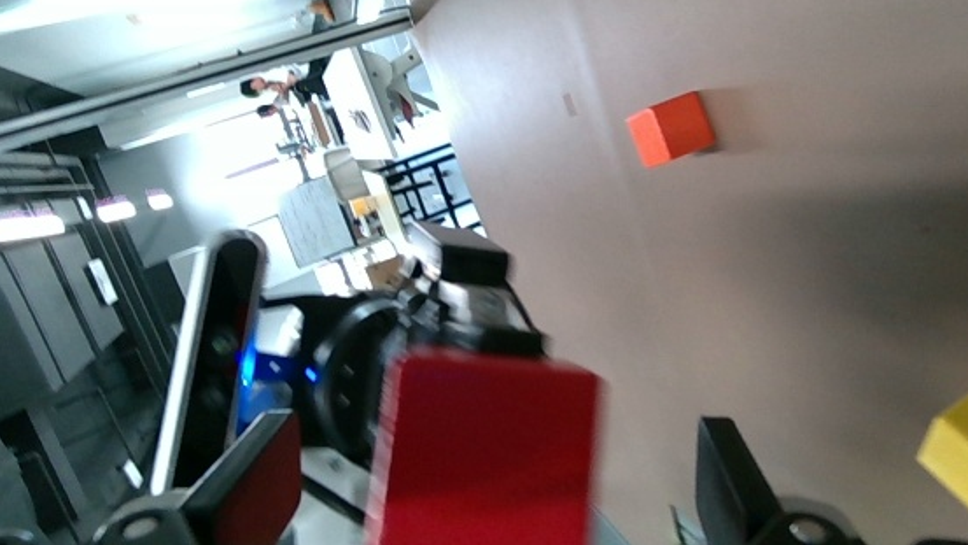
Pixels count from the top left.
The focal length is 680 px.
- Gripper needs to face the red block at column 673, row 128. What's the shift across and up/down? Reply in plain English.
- The in-plane displacement between the gripper axis and the red block at column 673, row 128 amounts to 11.8cm to the right and 5.9cm up.
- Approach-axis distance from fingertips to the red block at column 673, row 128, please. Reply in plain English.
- Along the gripper's pointing direction, the red block at column 673, row 128 lies ahead of the fingertips by 41.9cm.
